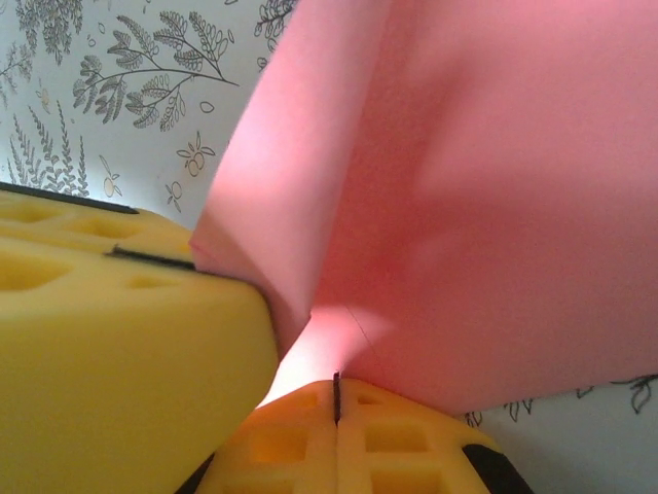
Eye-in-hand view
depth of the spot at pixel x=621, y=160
5.2 centimeters
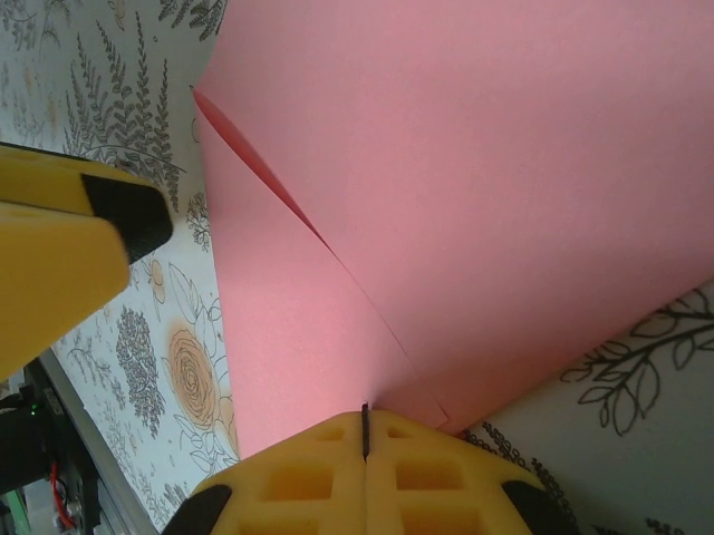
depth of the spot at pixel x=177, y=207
15.0 centimeters
